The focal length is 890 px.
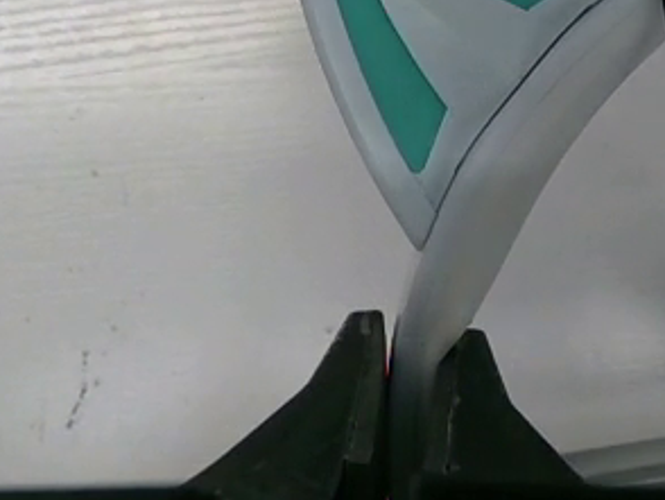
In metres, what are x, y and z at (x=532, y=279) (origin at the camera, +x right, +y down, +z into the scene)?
(0.100, 0.015, 0.434)

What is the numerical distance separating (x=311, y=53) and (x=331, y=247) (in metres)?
0.091

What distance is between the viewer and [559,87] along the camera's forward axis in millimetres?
117

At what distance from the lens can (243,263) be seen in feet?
1.415

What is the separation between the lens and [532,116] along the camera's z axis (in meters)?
0.118

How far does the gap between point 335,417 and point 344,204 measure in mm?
329

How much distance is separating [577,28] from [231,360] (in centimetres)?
34.6

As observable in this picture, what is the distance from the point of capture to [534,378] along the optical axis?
1.465ft

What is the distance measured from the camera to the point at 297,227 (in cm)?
42.8

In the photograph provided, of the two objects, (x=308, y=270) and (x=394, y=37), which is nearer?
(x=394, y=37)

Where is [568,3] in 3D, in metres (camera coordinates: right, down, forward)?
(0.032, -0.034, 0.118)

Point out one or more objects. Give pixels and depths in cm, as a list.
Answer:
- pale headband (514,175): 12.0 cm
- cat ear (415,28): 12.2 cm

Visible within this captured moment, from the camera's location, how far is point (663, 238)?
43.1 centimetres

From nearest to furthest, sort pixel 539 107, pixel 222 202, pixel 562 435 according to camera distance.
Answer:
1. pixel 539 107
2. pixel 222 202
3. pixel 562 435

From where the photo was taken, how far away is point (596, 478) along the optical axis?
461 millimetres

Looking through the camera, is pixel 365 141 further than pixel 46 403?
No

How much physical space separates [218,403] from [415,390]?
0.335 metres

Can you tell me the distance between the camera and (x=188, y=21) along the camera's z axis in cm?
40.6
